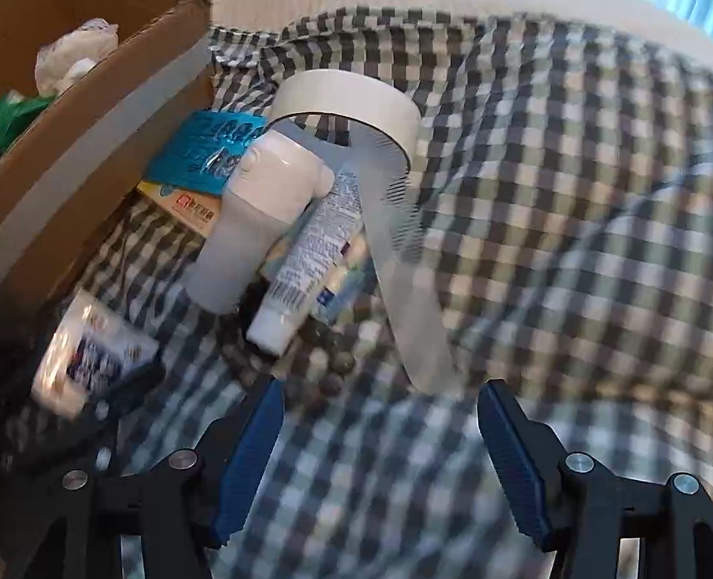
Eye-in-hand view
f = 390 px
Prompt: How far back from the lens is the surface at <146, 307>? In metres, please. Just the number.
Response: 0.217

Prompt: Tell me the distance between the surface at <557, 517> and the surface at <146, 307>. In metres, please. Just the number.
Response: 0.232

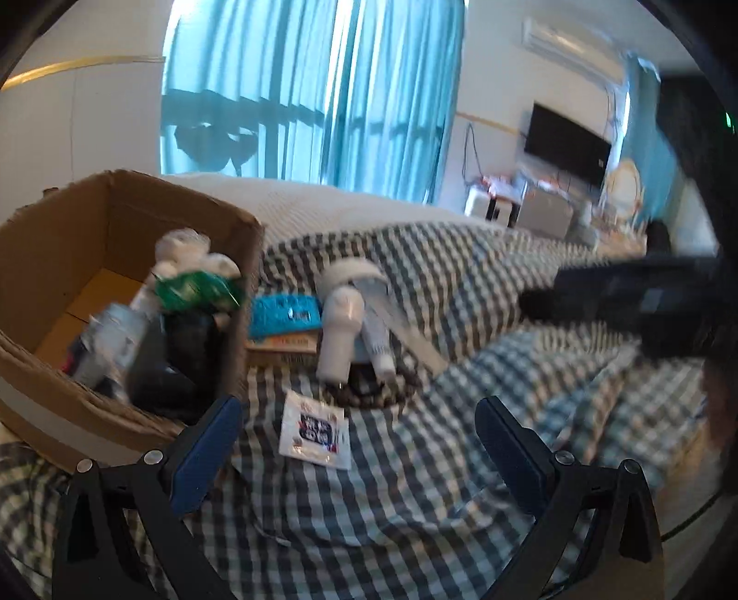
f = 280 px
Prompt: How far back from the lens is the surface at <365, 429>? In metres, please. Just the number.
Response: 0.252

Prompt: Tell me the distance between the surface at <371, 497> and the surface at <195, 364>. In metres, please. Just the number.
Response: 0.167

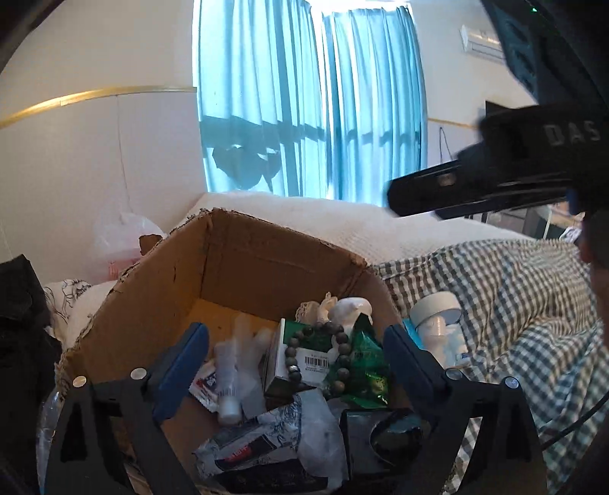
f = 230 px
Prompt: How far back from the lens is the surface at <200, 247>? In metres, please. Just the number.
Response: 0.261

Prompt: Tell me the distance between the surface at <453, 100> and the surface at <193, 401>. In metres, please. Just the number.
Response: 2.326

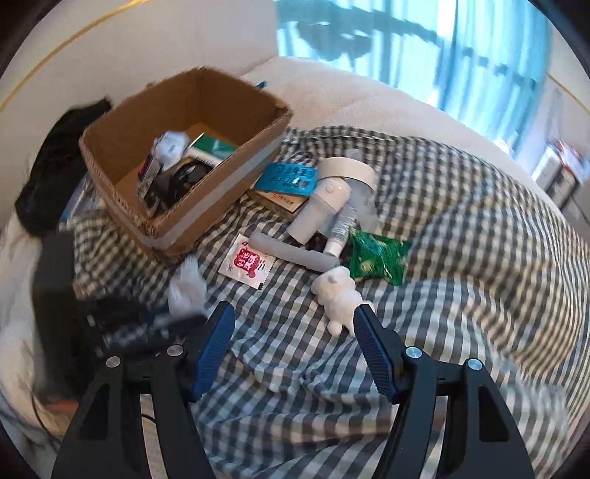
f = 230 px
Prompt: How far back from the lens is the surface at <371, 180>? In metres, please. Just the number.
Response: 0.282

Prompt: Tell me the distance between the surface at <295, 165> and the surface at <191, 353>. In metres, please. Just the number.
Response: 0.308

